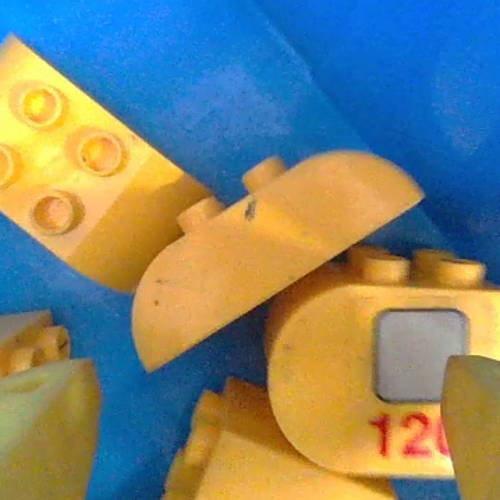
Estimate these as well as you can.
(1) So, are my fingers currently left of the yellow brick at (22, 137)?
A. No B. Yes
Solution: A
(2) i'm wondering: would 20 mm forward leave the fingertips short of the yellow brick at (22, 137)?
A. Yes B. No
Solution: A
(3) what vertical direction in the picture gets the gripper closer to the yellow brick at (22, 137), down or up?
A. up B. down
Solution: A
